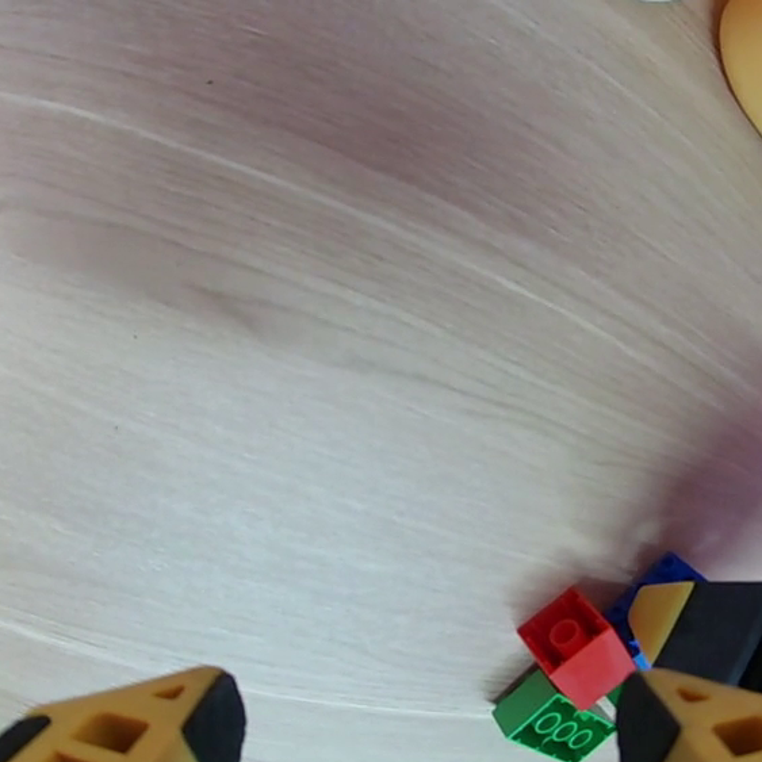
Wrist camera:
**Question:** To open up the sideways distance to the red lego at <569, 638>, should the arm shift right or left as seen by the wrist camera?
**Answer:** Left.

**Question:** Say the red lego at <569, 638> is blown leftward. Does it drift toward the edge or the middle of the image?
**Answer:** The middle.

